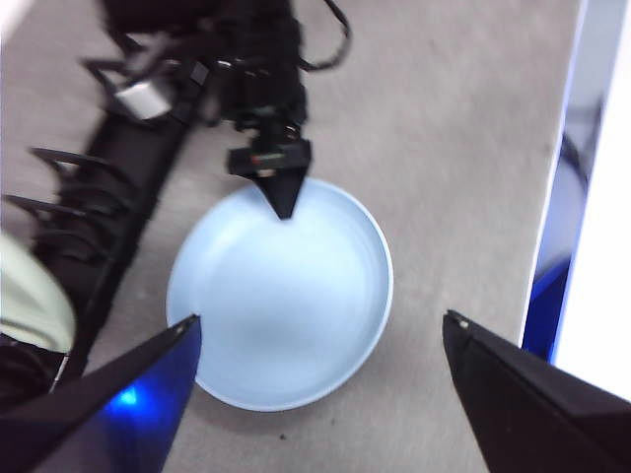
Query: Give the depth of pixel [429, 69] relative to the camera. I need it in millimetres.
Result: 435mm
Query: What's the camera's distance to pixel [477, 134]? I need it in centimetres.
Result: 39.7cm
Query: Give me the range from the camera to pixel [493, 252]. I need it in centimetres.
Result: 35.8cm
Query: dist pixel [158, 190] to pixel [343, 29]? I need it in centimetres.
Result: 26.4cm
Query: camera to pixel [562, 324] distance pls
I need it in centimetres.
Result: 33.1cm
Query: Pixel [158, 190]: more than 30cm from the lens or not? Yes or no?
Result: yes
